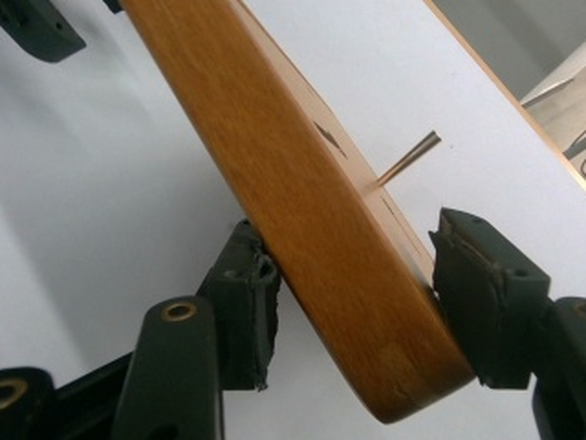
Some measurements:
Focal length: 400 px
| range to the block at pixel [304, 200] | 3.1 in. |
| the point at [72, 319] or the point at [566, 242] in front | The point at [72, 319]. |
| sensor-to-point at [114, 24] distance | 9.6 in. |
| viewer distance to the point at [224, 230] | 8.2 in. |
